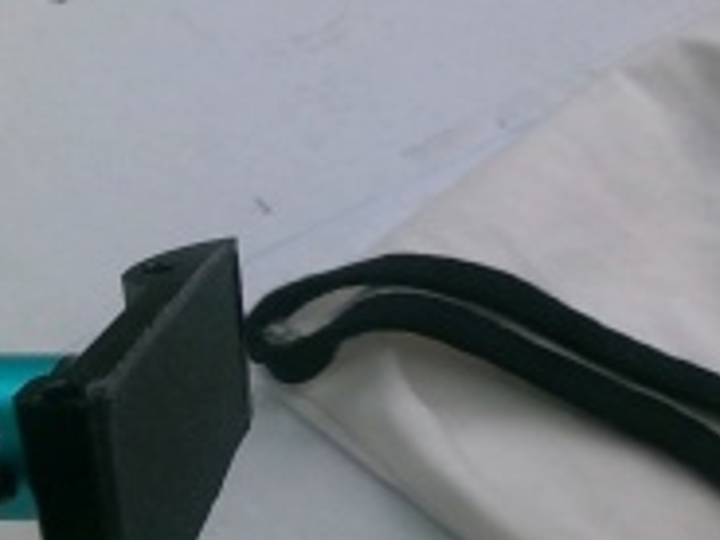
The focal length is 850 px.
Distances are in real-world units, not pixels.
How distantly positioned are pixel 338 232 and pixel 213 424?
9.4 cm

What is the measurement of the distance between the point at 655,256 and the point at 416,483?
7.8 cm

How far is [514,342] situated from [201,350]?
3.02 inches

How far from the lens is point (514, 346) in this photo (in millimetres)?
154

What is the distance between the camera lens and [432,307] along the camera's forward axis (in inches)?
6.11

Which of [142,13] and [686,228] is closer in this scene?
[686,228]

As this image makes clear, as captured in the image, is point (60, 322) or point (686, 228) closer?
point (60, 322)

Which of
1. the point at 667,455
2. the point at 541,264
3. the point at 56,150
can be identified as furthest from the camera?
the point at 56,150

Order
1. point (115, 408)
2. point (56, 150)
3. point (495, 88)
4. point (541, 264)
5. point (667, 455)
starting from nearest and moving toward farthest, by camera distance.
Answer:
point (115, 408) < point (667, 455) < point (541, 264) < point (56, 150) < point (495, 88)

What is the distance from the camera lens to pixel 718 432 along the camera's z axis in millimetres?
148

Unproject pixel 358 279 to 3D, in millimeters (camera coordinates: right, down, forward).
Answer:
(0, 2, 159)

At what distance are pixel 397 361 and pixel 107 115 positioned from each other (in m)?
0.10

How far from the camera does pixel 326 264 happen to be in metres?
0.18

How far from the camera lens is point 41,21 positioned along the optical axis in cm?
23.6

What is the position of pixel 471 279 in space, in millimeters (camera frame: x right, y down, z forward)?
(21, 2, 158)

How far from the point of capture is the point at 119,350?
0.08 m

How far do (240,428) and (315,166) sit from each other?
10.5 centimetres

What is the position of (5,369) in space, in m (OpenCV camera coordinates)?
(-0.033, 0.010, 0.084)

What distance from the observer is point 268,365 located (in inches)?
6.12

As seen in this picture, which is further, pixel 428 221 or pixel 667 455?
pixel 428 221

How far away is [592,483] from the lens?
14.4cm

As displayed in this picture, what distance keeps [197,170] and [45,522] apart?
13.2cm

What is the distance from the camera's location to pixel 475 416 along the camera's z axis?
153 millimetres
